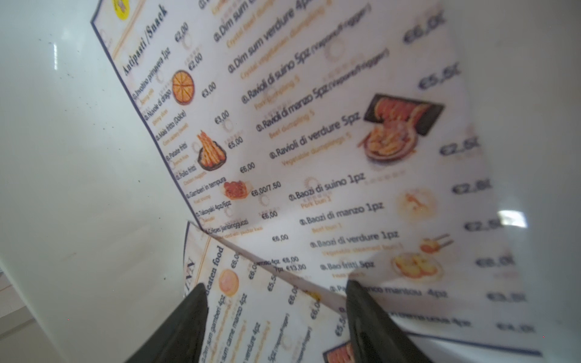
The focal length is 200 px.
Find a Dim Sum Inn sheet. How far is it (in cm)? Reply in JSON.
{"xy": [301, 105], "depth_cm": 7.5}
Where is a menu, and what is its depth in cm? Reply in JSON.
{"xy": [267, 323], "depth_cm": 11.8}
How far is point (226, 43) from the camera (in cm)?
8.0
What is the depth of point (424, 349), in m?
0.084
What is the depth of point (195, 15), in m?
0.081
